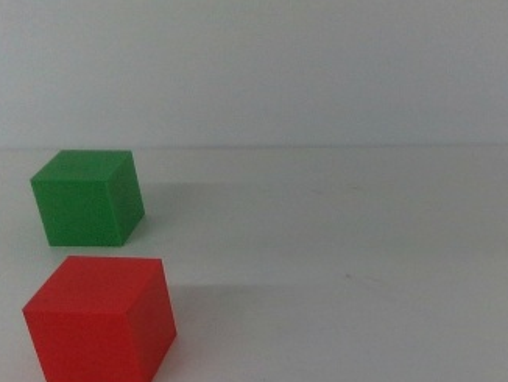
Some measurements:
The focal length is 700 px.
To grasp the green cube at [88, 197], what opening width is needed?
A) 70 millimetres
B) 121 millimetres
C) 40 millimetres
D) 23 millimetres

A)

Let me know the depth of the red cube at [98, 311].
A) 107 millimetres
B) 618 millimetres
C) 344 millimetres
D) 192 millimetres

C)

